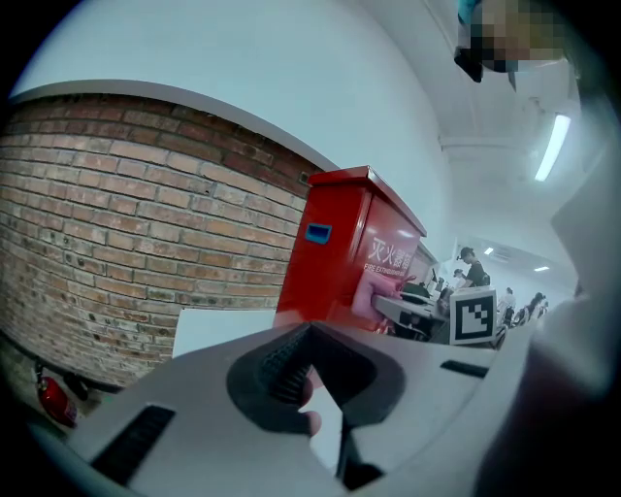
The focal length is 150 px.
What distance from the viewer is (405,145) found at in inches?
29.76

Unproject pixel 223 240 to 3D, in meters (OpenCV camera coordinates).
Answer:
(-0.309, -0.035, 0.490)

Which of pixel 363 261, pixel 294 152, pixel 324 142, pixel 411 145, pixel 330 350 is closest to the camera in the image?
pixel 330 350

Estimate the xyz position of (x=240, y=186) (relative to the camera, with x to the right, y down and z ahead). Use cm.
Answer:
(-24.6, -22.6, 47.4)

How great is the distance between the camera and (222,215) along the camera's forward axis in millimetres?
468

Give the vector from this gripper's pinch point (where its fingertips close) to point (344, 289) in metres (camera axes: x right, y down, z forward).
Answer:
(0.056, 0.017, 0.142)

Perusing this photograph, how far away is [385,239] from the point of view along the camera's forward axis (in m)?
0.282

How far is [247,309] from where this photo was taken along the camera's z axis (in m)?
0.607

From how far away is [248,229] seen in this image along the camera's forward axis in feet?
1.747

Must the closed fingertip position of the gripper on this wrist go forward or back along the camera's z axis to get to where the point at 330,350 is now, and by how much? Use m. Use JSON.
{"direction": "back", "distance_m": 0.028}

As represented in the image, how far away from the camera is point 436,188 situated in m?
1.317

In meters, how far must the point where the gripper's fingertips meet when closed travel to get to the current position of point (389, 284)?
0.178

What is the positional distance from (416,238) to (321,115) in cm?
52.7

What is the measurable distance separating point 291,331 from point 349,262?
17.2 centimetres

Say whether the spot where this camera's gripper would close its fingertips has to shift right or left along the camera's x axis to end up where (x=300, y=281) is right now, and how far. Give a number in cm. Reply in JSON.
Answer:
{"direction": "left", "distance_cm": 2.7}

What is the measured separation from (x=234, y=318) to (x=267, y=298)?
0.575ft

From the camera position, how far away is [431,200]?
126.5cm

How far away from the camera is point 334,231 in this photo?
265 mm

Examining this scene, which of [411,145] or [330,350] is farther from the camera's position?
[411,145]

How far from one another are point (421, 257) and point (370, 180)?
2.346 m

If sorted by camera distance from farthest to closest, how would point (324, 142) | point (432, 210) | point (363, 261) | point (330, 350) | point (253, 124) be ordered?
point (432, 210) → point (324, 142) → point (253, 124) → point (363, 261) → point (330, 350)

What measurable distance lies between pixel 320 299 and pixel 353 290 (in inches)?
2.55

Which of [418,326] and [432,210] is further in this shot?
[432,210]

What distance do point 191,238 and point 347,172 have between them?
516mm

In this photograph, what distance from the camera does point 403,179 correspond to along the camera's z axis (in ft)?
2.687

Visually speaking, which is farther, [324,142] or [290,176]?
[290,176]

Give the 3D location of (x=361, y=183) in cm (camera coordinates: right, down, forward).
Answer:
(8.8, -11.1, 22.7)
